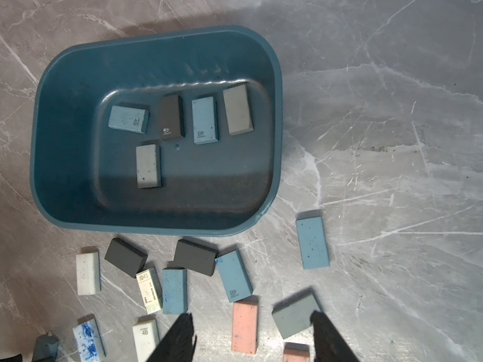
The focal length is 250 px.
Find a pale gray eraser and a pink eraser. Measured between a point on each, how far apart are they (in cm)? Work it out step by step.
Pale gray eraser: at (147, 151), depth ≈ 27.3 cm
Pink eraser: at (244, 323), depth ≈ 24.4 cm
Gap across the image ≈ 19.6 cm
Depth gap = 27.3 − 24.4 = 2.9 cm
Straight-line distance = √(gap across the image² + depth gap²) = √(19.6² + 2.9²) = 19.8 cm
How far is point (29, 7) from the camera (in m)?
0.34
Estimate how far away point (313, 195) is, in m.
0.25
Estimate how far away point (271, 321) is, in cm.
24.9
